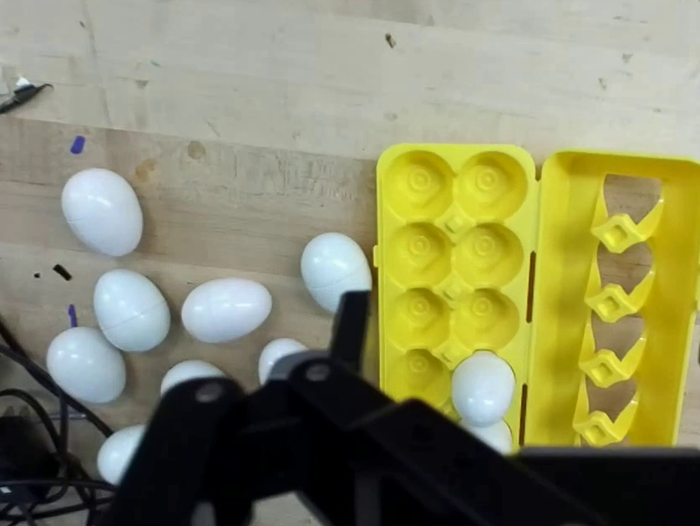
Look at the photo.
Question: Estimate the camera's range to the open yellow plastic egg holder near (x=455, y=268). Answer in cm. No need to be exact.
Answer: 42cm

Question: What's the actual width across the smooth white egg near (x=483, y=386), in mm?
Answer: 43mm

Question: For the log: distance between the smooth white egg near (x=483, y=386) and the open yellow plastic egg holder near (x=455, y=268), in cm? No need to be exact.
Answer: 8cm

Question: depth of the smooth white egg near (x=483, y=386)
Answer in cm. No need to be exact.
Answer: 42cm

